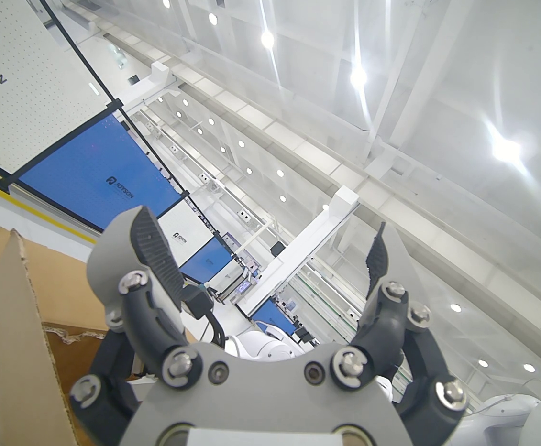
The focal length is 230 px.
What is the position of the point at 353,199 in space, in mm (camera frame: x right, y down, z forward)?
(2943, -835, 8117)

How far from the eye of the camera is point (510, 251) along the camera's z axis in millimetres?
6715

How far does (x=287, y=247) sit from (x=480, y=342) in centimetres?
817.4

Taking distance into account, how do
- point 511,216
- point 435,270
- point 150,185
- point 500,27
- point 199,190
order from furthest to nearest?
point 199,190
point 435,270
point 511,216
point 500,27
point 150,185

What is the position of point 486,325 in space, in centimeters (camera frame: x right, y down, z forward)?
(755.6, 362.4, 766.2)

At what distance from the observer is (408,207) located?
26.501 ft

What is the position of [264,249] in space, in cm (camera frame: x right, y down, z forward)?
(-22.2, 109.7, 966.3)

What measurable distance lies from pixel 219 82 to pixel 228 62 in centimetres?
118.6

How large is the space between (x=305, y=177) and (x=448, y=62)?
5.70m

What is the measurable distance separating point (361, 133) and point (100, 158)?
8.40 meters

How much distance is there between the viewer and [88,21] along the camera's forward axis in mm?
10736

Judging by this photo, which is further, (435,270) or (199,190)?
(199,190)

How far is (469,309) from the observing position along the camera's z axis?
25.670 ft

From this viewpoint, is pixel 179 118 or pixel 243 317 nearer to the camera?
pixel 243 317

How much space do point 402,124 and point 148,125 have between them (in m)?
11.54

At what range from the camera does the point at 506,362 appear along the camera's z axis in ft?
25.62

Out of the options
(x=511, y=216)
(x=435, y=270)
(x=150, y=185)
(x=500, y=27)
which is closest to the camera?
(x=150, y=185)

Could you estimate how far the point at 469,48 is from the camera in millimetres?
4783

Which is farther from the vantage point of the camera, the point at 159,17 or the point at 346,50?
the point at 159,17

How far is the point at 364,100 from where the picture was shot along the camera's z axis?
292.85 inches

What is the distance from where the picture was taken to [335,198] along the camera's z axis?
27.422ft

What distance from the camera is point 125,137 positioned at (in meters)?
2.12

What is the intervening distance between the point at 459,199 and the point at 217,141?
34.575ft
